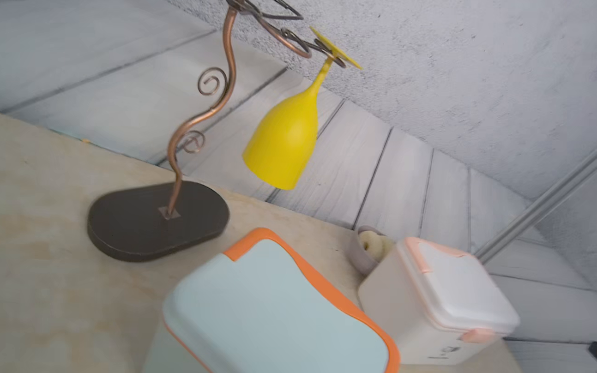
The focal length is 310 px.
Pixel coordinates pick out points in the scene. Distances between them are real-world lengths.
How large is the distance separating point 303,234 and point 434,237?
1.399 ft

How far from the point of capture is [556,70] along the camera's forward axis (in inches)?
26.86

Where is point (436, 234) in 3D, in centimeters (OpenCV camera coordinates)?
(37.7, 12.7, 84.3)

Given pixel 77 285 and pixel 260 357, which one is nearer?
pixel 260 357

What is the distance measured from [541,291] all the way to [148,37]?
3.167ft

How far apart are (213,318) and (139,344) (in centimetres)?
16.3

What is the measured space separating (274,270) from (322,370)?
96mm

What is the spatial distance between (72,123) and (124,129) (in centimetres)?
7.6

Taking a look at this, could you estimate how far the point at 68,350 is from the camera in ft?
0.988

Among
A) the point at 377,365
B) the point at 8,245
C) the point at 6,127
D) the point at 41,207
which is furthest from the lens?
the point at 6,127

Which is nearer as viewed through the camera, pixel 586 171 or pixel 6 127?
pixel 6 127

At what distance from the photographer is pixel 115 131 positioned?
0.494 metres

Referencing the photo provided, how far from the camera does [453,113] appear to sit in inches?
27.89

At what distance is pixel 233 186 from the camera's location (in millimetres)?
597

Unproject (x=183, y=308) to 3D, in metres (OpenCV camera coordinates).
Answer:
(-0.091, 0.091, 0.238)

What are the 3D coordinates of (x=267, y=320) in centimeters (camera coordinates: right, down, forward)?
(-2.7, 11.0, 26.0)

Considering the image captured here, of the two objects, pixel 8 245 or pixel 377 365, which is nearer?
pixel 377 365

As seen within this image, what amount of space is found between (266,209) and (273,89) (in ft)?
0.712

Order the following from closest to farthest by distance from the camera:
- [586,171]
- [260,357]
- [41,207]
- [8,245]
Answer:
[260,357] < [8,245] < [41,207] < [586,171]

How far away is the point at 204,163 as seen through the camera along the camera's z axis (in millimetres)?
551

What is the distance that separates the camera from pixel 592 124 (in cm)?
78.6

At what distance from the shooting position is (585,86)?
2.355ft

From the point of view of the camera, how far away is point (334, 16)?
21.64 inches
